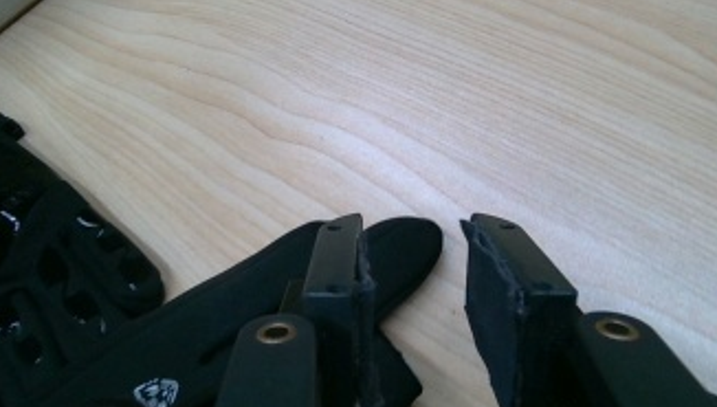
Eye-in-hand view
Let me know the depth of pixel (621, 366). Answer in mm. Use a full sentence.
Pixel (621, 366) has a depth from the camera of 59 mm.
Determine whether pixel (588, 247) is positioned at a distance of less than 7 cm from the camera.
No.
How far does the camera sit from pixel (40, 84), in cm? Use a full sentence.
The camera sees pixel (40, 84) at a depth of 27.0 cm.
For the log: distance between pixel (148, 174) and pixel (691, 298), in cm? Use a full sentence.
The distance of pixel (148, 174) from pixel (691, 298) is about 21.6 cm.
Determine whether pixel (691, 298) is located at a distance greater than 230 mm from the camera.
No.
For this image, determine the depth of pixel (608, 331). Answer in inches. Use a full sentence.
The camera sees pixel (608, 331) at a depth of 2.7 in.
